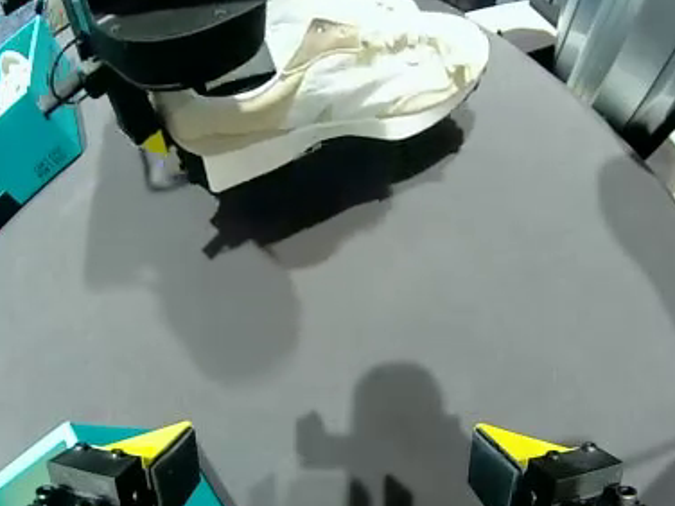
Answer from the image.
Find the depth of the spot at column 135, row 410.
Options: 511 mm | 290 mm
290 mm
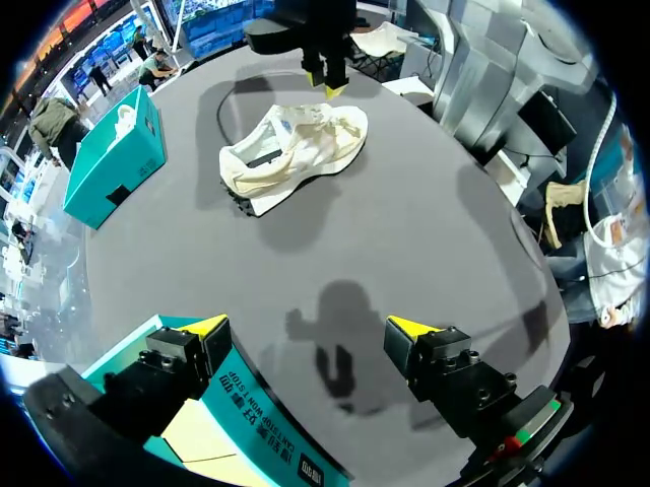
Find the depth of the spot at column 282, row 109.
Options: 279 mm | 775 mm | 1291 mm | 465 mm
279 mm
